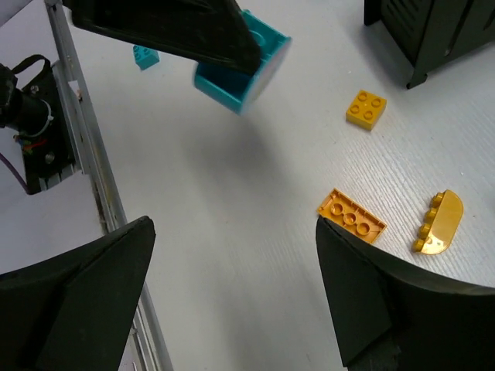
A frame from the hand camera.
If the cyan lego @ <234, 89> were turned to face the yellow lego @ <366, 108>, would it be facing to the left or right in the photo?
A. left
B. right
Answer: B
Seen from the camera, in which direction would pushing the cyan lego @ <234, 89> sideways never bring it nearer to the yellow lego @ <366, 108>: right or left?
A. right
B. left
Answer: B
Of the cyan lego @ <234, 89> and the yellow lego @ <366, 108>, is the cyan lego @ <234, 89> the one that isn't nearer the camera?
A. yes
B. no
Answer: B
